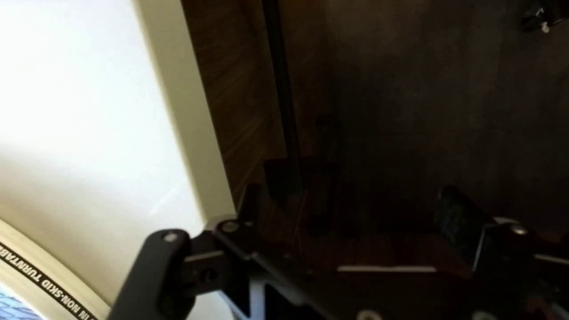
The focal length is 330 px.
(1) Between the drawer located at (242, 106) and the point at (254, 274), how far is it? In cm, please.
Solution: 17.5
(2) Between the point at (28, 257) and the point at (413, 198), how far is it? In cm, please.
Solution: 111.8
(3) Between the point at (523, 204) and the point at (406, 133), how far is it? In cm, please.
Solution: 45.2
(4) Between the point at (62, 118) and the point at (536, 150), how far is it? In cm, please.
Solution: 118.5
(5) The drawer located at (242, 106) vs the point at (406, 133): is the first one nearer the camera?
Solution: Yes.
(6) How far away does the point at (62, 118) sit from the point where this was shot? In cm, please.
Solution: 16.7
